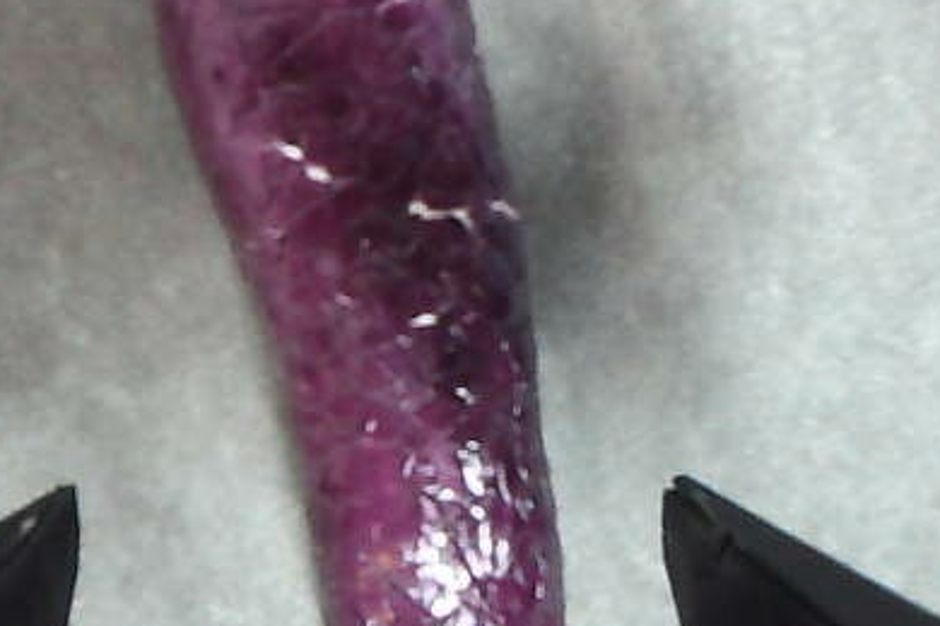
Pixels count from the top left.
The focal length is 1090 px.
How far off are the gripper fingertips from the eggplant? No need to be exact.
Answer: 0.02 m away.
